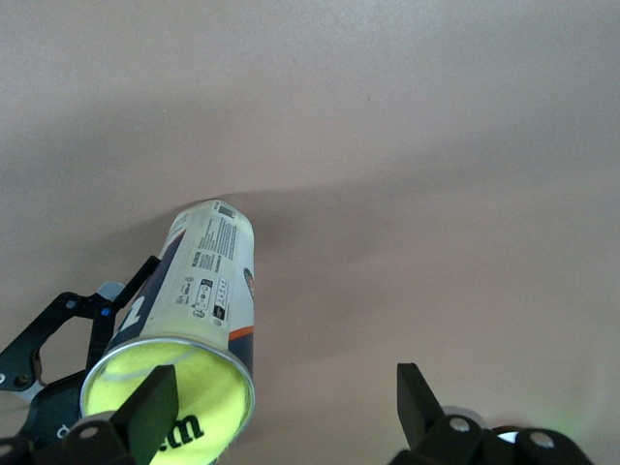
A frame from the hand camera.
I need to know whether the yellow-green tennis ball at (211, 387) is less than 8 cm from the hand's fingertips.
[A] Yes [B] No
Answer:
[A]
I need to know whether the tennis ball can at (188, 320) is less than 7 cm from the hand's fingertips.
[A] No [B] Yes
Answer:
[B]
